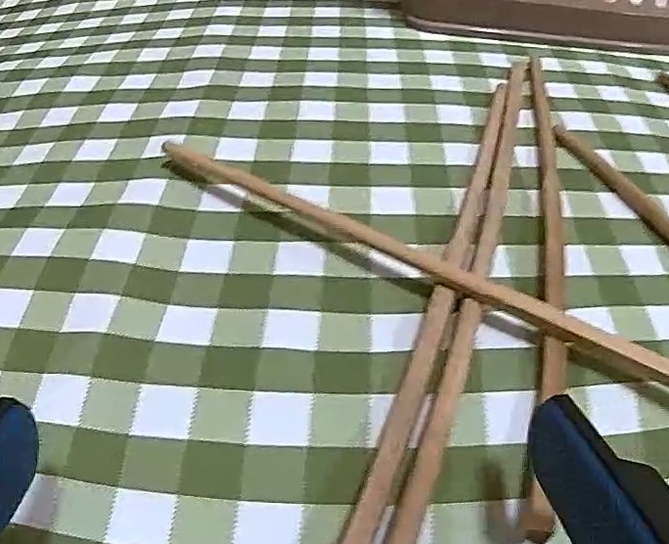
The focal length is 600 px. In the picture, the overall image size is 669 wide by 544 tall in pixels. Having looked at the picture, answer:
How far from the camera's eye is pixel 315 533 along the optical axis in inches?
4.93

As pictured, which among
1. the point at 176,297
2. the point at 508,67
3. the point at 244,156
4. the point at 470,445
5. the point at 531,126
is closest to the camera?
the point at 470,445

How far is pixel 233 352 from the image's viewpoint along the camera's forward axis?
0.159 meters

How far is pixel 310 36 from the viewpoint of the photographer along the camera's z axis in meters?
0.301

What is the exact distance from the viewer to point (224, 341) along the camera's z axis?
0.161 m

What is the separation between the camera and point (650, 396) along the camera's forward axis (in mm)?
149

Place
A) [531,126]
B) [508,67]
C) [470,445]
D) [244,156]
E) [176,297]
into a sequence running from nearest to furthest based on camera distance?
1. [470,445]
2. [176,297]
3. [244,156]
4. [531,126]
5. [508,67]

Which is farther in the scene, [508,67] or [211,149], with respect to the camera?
[508,67]

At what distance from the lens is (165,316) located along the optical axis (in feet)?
0.545

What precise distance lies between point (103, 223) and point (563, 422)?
0.512ft

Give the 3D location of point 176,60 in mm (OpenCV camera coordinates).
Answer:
(-78, -105, 280)

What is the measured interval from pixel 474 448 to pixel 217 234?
0.104 metres

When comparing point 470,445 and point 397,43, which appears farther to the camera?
point 397,43

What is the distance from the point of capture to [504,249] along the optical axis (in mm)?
190

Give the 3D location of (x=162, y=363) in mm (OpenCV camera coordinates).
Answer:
(-45, 25, 155)

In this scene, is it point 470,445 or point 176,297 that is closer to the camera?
point 470,445

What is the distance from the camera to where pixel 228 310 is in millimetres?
169

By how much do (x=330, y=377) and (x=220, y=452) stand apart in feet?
0.113

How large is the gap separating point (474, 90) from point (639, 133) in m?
0.079

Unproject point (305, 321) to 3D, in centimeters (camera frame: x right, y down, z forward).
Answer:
(-0.8, 1.4, 16.7)

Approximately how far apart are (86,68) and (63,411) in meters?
0.203

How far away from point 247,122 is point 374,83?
0.212ft

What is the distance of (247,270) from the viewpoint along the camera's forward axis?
0.181 metres
